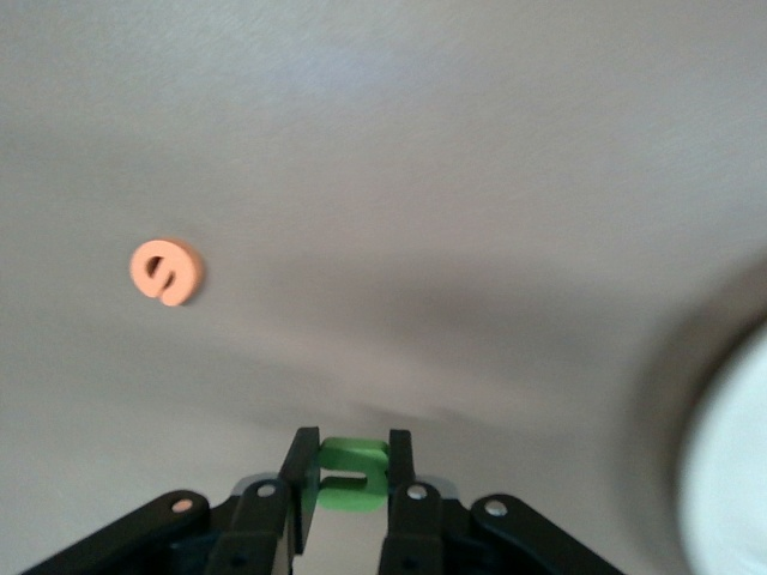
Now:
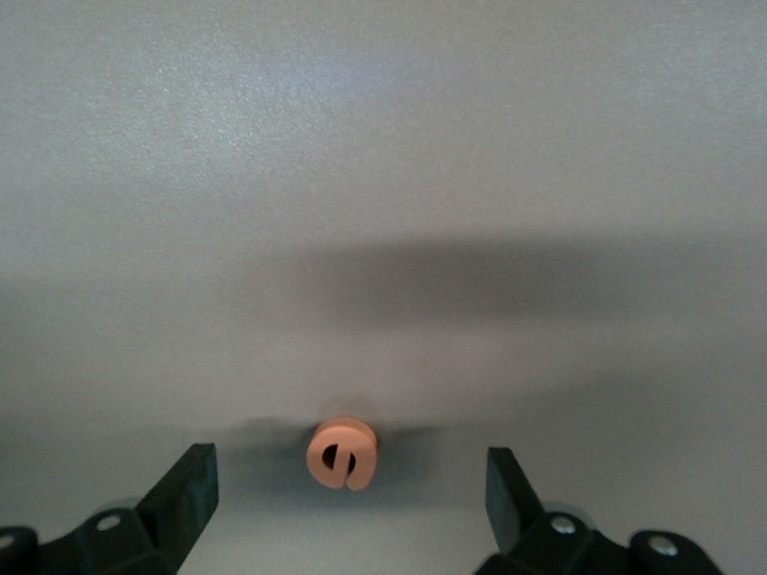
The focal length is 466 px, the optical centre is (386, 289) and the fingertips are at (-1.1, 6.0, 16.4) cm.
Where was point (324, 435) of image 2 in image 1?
[156, 244]
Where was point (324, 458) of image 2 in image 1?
[147, 264]
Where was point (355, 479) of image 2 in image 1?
[168, 295]
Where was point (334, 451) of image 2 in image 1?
[158, 262]
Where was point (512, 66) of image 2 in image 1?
out of view
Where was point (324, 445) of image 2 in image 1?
[152, 253]
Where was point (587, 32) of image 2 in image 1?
out of view
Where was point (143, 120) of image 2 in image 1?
out of view
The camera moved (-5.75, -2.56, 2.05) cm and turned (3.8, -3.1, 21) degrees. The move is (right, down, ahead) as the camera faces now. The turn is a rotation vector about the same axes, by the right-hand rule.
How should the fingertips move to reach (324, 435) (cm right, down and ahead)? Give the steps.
Match in image 1: (156, 244)
Lens distortion: small
Corrected for the turn = (156, 244) rotated by (-3.8, 3.1, -21) degrees = (190, 354)
Parallax in x = 190 - 324 = -134 px
Pixels from centre = 190 - 386 = -196 px
Depth = (focal length · move right - pixels from centre · move ahead) / parallax = (466 · (-5.75) - (-196) · 2.05) / (-134) = (-2679.5 - (-401.8)) / (-134) = -2277.7 / (-134) = 17.0 cm
Right of the camera = (x - centre x) · depth / focal length = (324 - 386) · 17.0 / 466 = -2.3 cm
Down from the camera = (y - centre y) · depth / focal length = (435 - 289) · 17.0 / 466 = 5.3 cm
Offset = (right, down, depth) - fingertips = (-2.3, 5.3, 17.0) - (-1.1, 6.0, 16.4) = (-1.2, -0.7, 0.6) cm
Between the fingers? maybe
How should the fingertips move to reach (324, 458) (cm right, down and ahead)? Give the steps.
Match in image 1: (147, 264)
Lens distortion: small
Corrected for the turn = (147, 264) rotated by (-3.8, 3.1, -21) degrees = (189, 375)
Parallax in x = 189 - 324 = -135 px
Pixels from centre = 189 - 386 = -197 px
Depth = (focal length · move right - pixels from centre · move ahead) / parallax = (466 · (-5.75) - (-197) · 2.05) / (-135) = (-2679.5 - (-403.85)) / (-135) = -2275.65 / (-135) = 16.9 cm
Right of the camera = (x - centre x) · depth / focal length = (324 - 386) · 16.9 / 466 = -2.2 cm
Down from the camera = (y - centre y) · depth / focal length = (458 - 289) · 16.9 / 466 = 6.1 cm
Offset = (right, down, depth) - fingertips = (-2.2, 6.1, 16.9) - (-1.1, 6.0, 16.4) = (-1.1, 0.1, 0.5) cm
Between the fingers? maybe
